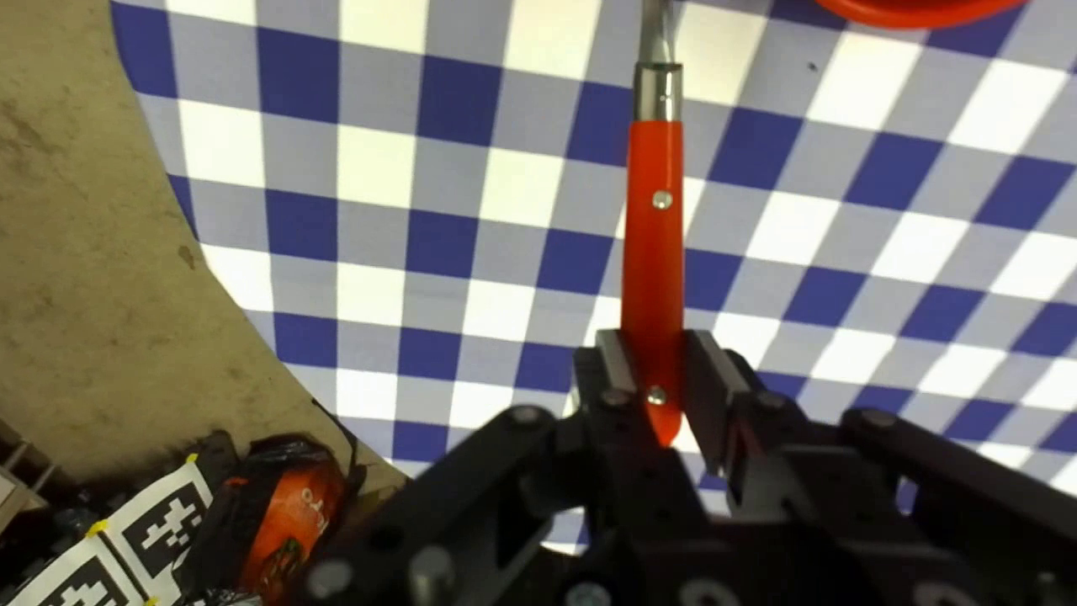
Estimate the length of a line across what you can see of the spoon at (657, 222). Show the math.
Physical span ~ 1.5 cm
Endpoints: (625, 221), (682, 223)
Span in pixels = sqrt((682 - 625)**2 + (223 - 221)**2) = 57 px
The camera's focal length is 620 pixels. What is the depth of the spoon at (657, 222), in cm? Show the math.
Depth = focal length * physical span / span in pixels = 620 * 1.5 / 57 = 16.3 cm
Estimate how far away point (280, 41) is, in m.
0.308
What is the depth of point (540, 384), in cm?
43.6
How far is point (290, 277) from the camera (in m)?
0.388
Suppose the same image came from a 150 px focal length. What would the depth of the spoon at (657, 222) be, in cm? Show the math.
Depth = focal length * physical span / span in pixels = 150 * 1.5 / 57 = 3.9 cm
